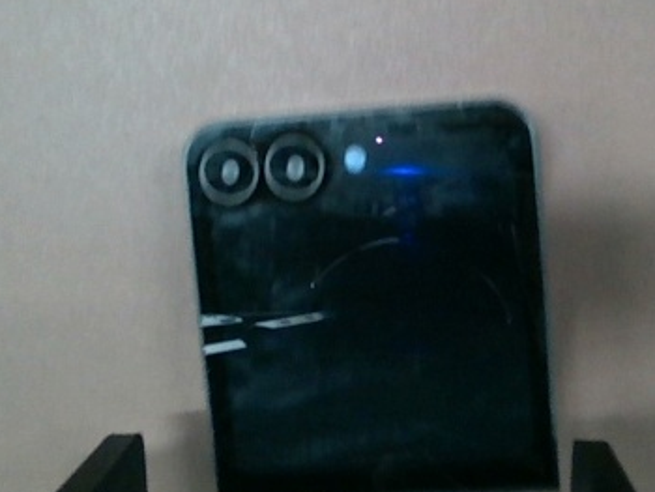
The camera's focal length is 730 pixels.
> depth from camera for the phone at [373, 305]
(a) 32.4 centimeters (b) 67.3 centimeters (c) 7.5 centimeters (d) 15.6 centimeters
d
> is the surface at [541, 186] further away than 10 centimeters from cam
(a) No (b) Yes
b
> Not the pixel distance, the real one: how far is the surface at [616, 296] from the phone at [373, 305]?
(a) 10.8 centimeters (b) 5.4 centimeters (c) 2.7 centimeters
b
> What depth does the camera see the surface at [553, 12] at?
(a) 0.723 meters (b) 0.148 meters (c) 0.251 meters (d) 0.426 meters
b
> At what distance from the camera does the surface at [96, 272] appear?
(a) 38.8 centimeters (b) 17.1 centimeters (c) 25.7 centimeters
b
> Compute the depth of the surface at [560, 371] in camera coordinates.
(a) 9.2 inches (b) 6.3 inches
b
